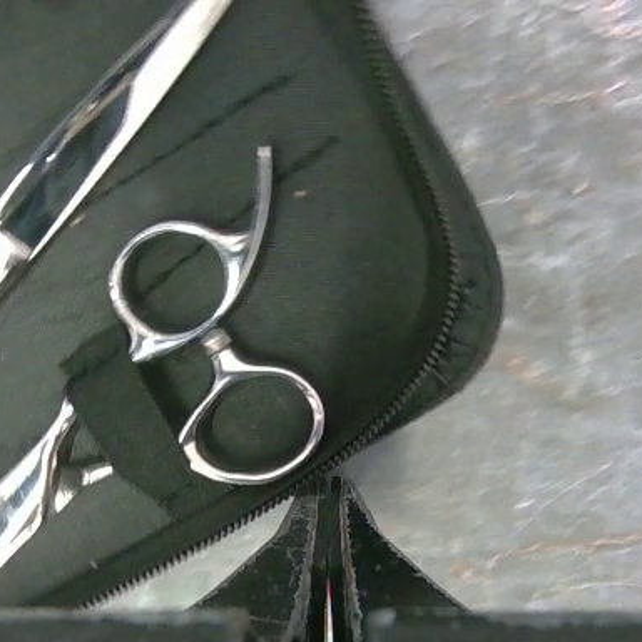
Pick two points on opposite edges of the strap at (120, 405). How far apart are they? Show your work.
True span ~ 4.6 cm
Edge pixels: (82, 346), (190, 513)
Span in the image = sqrt((190 - 82)**2 + (513 - 346)**2) = 199 px
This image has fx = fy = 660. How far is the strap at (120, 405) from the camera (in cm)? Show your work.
Distance from the camera = focal length * true span / span in the image = 660 * 4.6 / 199 = 15.3 cm
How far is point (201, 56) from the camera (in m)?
0.131
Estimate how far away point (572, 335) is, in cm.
14.8
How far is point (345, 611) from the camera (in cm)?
8.0
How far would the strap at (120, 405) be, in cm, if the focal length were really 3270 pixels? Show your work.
Distance from the camera = focal length * true span / span in the image = 3270 * 4.6 / 199 = 75.6 cm
